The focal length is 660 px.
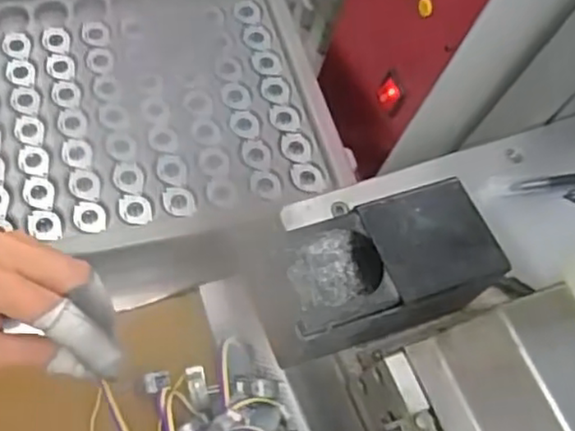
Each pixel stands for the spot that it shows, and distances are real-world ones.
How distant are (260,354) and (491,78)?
0.24 meters

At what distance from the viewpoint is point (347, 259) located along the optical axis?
0.39 meters

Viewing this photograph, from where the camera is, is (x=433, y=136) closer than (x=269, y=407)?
No

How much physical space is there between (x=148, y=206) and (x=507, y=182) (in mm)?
254

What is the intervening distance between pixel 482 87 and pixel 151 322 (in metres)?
0.28

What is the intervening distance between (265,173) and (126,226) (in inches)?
5.00

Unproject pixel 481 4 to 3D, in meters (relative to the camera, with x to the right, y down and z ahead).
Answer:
(0.110, -0.124, 0.409)

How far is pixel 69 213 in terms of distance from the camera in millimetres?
493

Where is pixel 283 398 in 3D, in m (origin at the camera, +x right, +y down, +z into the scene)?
(-0.005, 0.124, 0.453)

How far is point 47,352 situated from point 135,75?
0.33 m

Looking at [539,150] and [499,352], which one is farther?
[539,150]

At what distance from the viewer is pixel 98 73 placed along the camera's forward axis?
0.56 metres

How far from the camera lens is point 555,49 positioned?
0.43 m

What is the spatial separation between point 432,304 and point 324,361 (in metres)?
0.12

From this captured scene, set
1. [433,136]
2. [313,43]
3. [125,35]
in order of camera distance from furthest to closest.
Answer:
[313,43] > [125,35] > [433,136]

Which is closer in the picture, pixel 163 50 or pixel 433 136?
pixel 433 136

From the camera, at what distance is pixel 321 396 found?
45.1 cm

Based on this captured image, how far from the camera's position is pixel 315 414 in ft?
1.50

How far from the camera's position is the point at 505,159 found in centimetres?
45.7

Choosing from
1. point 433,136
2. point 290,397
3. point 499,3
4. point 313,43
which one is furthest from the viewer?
point 313,43

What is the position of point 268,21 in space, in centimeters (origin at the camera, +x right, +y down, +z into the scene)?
(-2.0, -18.3, 62.5)

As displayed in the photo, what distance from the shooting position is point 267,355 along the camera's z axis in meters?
0.45

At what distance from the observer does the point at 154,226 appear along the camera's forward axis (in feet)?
1.63
